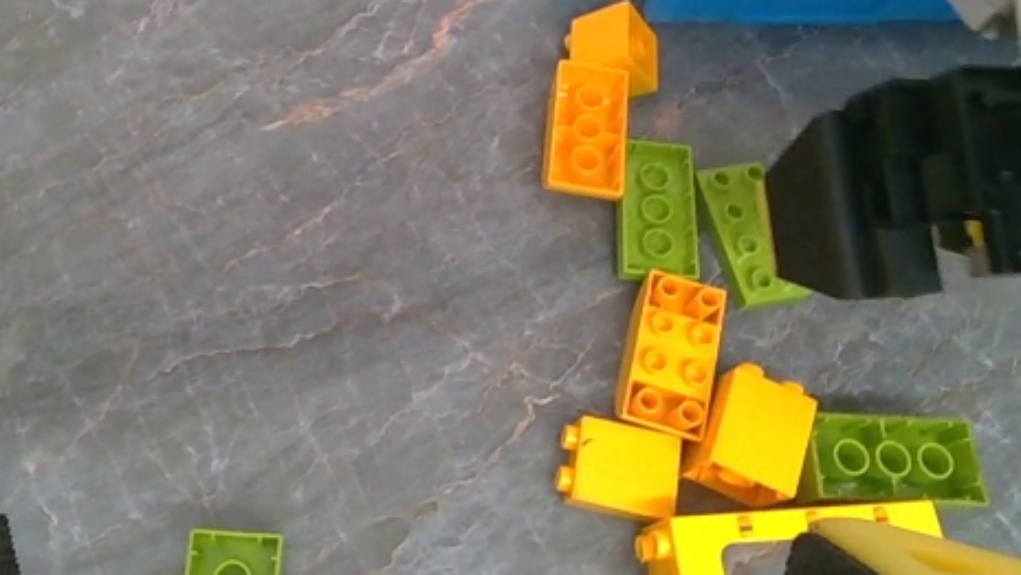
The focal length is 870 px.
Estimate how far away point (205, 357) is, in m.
0.345
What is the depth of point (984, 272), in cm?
23.7
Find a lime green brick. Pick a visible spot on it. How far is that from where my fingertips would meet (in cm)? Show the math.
Where the fingertips would meet: at (400, 556), depth ≈ 9.4 cm
Lime green brick: at (656, 221), depth ≈ 36.7 cm
Ahead = object depth - fingertip depth = 36.7 - 9.4 = 27.3 cm
Right of the fingertips ≈ 11.2 cm
Down from the fingertips ≈ -4.1 cm
Straight-line distance = √(ahead² + right² + down²) = √(27.3² + 11.2² + (-4.1)²) = 29.8 cm
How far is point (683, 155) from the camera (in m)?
0.383
